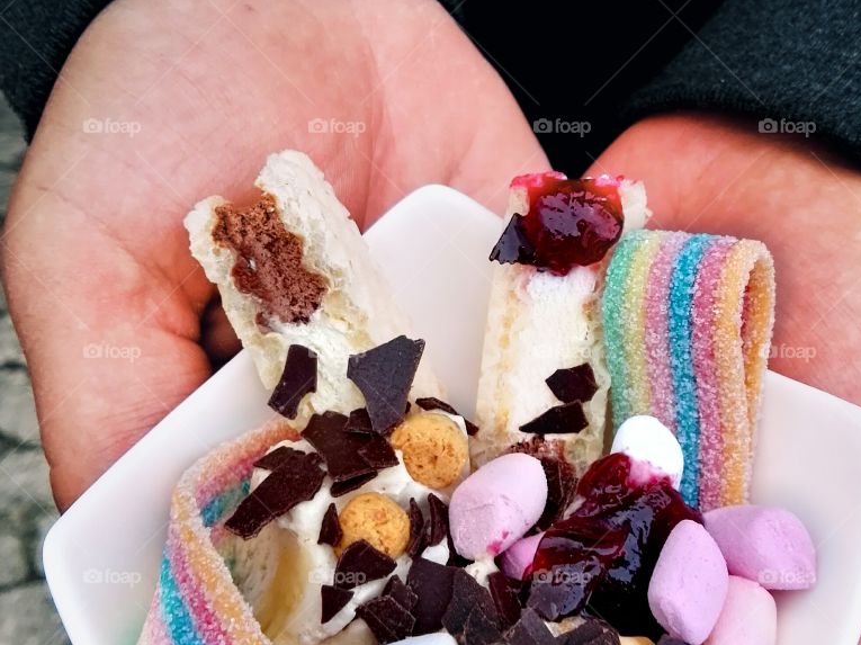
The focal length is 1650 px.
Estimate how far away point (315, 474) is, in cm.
30.1
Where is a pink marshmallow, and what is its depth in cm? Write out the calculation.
Pixel: (689, 583)
Endpoints: (685, 641), (690, 521)
Size in pixels = √((690 − 685)² + (641 − 521)²) = 120 px
Real size ≈ 2.1 cm
Distance = focal length × real size / size in pixels = 1650 × 2.1 / 120 = 28.9 cm
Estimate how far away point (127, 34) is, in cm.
35.3
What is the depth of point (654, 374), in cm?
31.3
